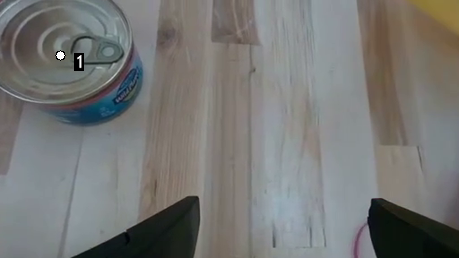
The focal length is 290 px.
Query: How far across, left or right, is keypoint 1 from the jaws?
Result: 5.3 inches to the left
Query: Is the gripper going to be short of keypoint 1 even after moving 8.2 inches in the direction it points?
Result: no
